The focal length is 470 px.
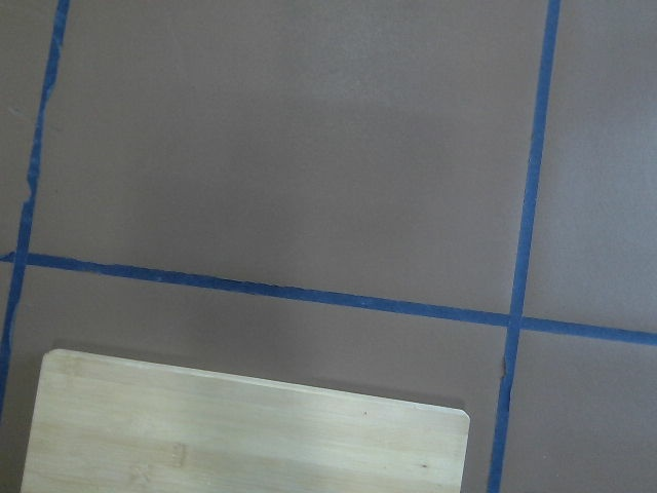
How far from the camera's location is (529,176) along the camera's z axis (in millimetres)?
390

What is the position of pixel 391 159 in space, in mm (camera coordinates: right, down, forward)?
(51, -70, 390)

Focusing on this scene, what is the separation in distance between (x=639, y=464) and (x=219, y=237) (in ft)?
1.27

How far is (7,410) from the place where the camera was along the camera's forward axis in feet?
1.25

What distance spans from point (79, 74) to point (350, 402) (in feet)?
1.13

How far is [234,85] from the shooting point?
1.282 ft

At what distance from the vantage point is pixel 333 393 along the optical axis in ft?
1.22

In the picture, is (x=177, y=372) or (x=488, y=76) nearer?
(x=177, y=372)

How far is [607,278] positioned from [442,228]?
141 mm

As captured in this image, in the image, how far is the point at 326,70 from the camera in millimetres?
392

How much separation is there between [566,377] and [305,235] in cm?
24.1

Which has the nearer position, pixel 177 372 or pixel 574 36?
pixel 177 372

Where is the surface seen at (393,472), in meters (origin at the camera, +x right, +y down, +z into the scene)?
(0.050, 0.177, 0.368)

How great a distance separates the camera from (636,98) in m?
0.39

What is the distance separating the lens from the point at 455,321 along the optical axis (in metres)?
0.39

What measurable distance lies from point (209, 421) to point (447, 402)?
0.19 meters

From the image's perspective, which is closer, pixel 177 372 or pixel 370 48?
pixel 177 372

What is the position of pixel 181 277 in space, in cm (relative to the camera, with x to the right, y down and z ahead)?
(-12.1, 2.7, 38.5)

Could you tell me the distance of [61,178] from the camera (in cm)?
38.7

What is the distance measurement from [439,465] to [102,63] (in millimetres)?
423

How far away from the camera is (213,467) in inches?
14.40
